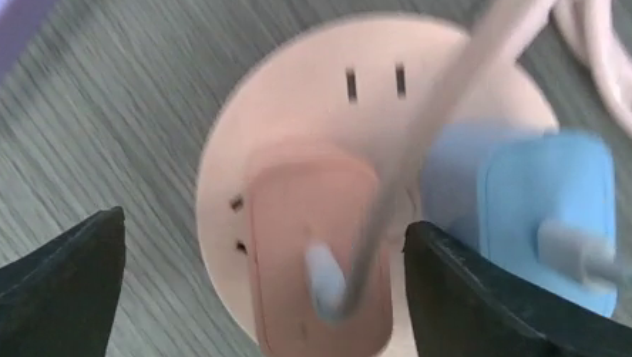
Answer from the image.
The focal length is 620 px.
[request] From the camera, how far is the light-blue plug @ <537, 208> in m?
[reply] 0.120 m.
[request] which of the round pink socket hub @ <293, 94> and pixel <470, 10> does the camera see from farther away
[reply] Pixel <470, 10>.
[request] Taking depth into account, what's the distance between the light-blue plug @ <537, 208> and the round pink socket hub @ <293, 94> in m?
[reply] 0.066 m.
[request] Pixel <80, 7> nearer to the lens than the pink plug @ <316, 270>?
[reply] No.
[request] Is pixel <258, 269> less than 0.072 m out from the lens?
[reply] No.
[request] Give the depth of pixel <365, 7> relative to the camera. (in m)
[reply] 0.184 m.
